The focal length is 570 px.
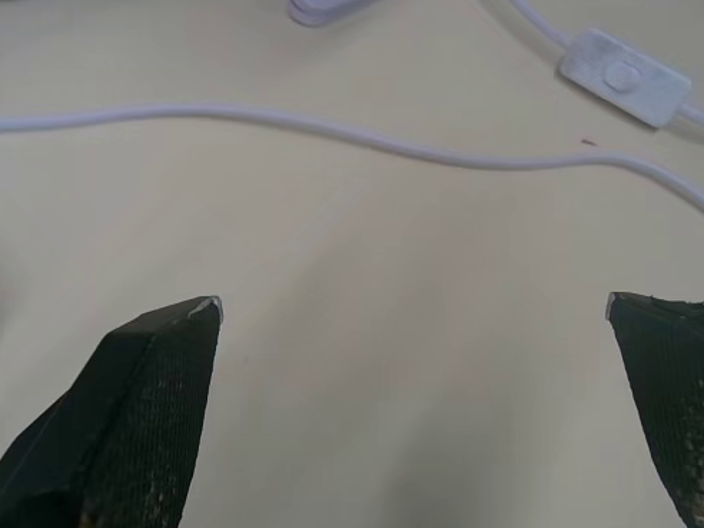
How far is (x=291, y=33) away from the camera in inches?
10.54

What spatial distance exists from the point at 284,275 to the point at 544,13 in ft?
0.700

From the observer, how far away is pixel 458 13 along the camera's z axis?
0.948 ft

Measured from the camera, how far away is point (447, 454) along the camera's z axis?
0.540 ft

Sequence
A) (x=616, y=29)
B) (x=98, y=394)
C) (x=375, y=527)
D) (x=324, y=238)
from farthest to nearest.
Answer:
(x=616, y=29) > (x=324, y=238) > (x=375, y=527) > (x=98, y=394)

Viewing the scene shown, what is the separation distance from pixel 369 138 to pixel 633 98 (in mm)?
125

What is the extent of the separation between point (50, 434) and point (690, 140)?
0.285 metres

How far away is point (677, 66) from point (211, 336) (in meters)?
0.295

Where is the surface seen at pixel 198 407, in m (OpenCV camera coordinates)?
(-0.025, 0.023, 0.091)

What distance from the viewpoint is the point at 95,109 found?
0.230m

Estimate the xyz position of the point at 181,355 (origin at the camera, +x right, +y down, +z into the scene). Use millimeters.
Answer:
(-25, 13, 84)

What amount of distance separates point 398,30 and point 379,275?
0.142 metres

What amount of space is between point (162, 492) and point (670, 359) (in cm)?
7.4

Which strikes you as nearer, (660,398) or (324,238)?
(660,398)

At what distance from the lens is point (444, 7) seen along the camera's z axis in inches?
11.44

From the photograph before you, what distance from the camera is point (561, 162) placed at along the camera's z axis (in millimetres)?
240

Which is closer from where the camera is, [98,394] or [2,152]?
[98,394]

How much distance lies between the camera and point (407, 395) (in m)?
0.173

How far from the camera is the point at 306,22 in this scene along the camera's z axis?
0.272 m

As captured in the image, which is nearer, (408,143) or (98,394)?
(98,394)

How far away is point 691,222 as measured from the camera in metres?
0.232

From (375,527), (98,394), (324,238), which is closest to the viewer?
(98,394)

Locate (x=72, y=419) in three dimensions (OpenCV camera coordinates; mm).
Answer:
(-31, 17, 64)
